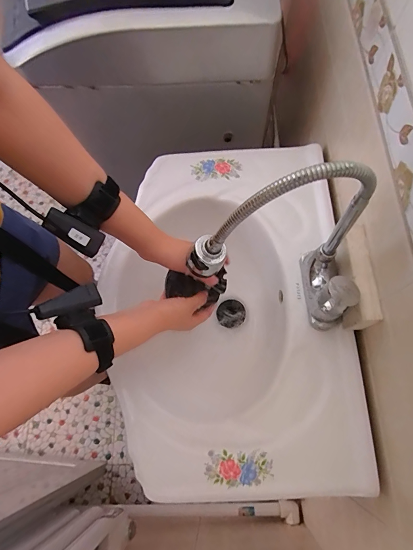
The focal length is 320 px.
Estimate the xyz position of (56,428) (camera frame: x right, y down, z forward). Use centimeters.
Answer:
(-53.3, 55.5, 113.8)

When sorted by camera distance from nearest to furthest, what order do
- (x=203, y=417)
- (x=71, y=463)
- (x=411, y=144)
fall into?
1. (x=411, y=144)
2. (x=203, y=417)
3. (x=71, y=463)

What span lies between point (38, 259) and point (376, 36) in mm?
587

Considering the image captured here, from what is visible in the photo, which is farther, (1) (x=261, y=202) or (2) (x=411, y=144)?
(2) (x=411, y=144)

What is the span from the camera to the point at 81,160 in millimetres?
396

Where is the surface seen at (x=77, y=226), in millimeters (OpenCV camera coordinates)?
(-158, -58, 407)

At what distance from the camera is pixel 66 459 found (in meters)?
1.095

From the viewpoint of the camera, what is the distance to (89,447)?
111.2 centimetres

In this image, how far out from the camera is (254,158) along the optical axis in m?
0.624

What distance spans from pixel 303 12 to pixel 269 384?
84.7cm

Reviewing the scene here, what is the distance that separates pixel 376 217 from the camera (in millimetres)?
448

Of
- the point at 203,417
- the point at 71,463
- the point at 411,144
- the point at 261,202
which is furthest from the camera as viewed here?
the point at 71,463

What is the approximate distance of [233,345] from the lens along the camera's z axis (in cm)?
59.0

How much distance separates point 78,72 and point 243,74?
0.478 meters

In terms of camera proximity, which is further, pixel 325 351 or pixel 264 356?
pixel 264 356

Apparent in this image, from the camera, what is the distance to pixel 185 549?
2.578 ft

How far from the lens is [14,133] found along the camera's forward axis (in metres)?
0.356

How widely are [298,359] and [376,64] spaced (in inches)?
16.96

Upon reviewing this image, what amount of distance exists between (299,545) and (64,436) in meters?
0.835

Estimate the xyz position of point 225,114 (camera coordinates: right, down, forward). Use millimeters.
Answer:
(43, -339, 700)

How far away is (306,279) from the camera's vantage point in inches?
19.91

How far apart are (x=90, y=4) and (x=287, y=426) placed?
2.516 feet

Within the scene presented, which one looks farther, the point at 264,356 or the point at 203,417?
the point at 264,356
